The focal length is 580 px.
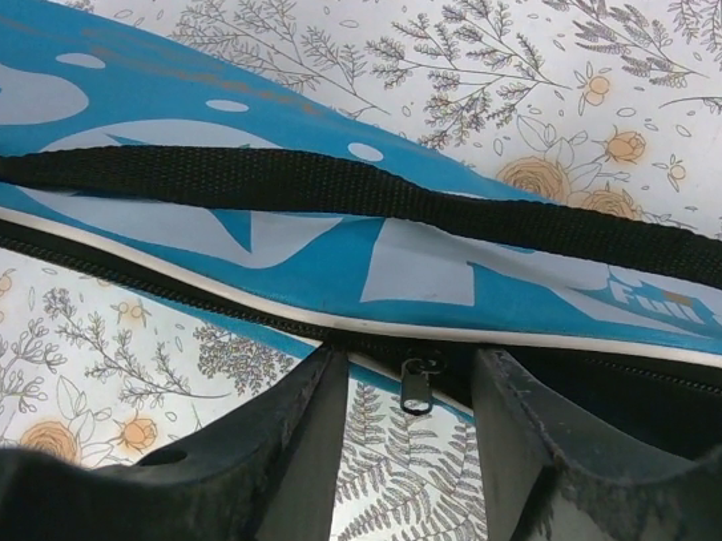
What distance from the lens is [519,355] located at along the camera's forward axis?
0.449 feet

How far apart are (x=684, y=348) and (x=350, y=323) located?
0.267 feet

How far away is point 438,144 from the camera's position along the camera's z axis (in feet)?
1.047

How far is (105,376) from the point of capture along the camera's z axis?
0.332 m

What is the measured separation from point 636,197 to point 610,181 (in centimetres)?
1.5

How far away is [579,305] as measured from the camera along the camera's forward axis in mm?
153

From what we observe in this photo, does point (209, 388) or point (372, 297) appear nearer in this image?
point (372, 297)

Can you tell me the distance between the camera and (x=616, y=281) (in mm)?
183

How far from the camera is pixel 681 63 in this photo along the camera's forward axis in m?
0.298

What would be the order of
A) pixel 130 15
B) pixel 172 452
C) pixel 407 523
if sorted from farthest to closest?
1. pixel 130 15
2. pixel 407 523
3. pixel 172 452

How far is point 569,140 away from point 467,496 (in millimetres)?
193

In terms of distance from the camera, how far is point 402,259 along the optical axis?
16.6 centimetres

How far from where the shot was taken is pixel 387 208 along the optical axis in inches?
7.20

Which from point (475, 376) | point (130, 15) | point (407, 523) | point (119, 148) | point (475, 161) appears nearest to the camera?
point (475, 376)

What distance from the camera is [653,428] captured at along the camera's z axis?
0.141 metres

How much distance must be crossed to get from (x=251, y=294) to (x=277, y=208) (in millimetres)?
41

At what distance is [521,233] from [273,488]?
14.1 centimetres

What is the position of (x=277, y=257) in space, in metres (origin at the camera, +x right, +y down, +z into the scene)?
(-0.022, -0.004, 0.158)

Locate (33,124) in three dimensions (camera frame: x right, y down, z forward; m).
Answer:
(-0.102, -0.046, 0.189)

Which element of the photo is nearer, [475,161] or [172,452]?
[172,452]

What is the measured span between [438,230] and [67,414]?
0.256 meters

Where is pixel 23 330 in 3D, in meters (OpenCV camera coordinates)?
(-0.196, 0.035, 0.351)

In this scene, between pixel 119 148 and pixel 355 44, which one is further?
pixel 355 44
